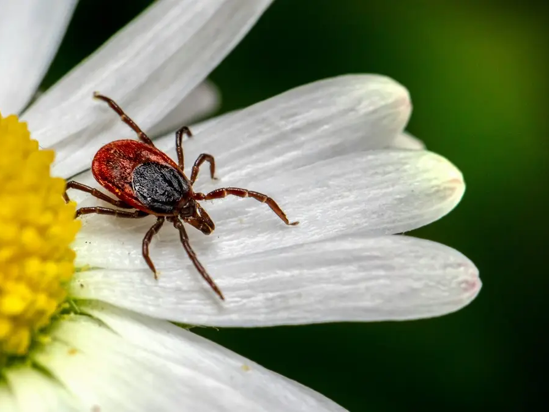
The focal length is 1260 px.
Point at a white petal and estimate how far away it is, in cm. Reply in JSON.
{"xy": [300, 286], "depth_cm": 3.2}
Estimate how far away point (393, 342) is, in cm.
4.1
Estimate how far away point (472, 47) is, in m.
0.04
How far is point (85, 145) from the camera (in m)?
0.04
